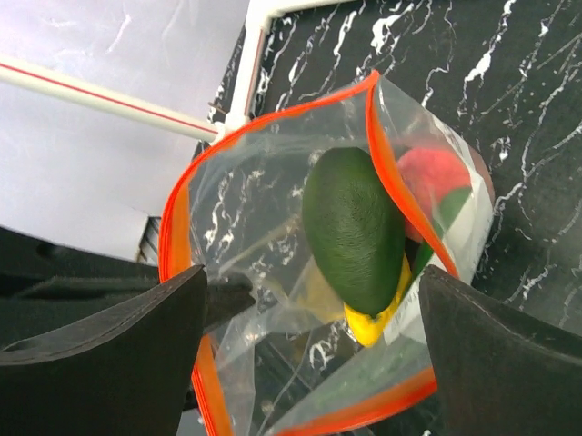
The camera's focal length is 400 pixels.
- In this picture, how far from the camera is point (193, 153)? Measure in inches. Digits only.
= 26.4
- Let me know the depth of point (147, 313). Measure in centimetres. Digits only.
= 9.9
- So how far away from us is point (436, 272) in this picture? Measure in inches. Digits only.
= 5.2
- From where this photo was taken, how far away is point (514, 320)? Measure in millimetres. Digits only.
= 87
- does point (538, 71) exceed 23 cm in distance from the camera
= Yep.
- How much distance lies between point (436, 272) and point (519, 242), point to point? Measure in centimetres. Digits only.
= 21.4
